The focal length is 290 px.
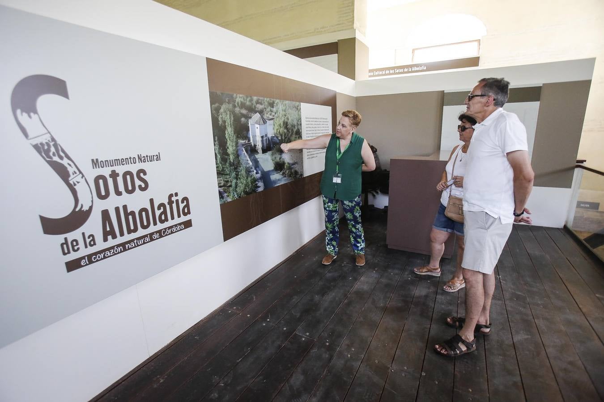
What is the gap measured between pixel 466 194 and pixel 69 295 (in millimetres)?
2297

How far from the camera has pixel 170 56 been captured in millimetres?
1794

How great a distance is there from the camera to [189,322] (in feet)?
7.34

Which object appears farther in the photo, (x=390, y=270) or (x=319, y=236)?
(x=319, y=236)

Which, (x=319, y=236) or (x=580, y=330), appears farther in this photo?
(x=319, y=236)

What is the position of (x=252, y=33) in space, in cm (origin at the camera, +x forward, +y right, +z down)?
(568, -97, -327)

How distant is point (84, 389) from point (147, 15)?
2.16m

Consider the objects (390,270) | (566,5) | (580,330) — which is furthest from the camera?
(566,5)

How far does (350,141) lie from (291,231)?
1.25 metres

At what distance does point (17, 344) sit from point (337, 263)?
8.44 ft

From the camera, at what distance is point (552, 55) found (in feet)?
21.9

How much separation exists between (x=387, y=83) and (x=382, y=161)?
125 cm

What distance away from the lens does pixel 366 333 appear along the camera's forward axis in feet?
7.07

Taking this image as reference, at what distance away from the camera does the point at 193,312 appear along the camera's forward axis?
2270mm

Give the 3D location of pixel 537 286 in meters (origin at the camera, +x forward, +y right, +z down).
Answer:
(2.74, 2.21, 0.80)

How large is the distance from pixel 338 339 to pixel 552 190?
13.0 ft

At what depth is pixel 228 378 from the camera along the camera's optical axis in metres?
1.80

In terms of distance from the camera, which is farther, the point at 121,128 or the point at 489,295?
the point at 489,295

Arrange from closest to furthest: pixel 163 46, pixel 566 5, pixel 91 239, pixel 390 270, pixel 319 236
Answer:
pixel 91 239 < pixel 163 46 < pixel 390 270 < pixel 319 236 < pixel 566 5

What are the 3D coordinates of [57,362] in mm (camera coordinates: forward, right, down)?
(1500, -1258, 836)

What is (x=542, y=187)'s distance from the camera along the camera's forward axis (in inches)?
162

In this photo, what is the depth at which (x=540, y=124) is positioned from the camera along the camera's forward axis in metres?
3.98

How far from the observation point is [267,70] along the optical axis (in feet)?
8.77
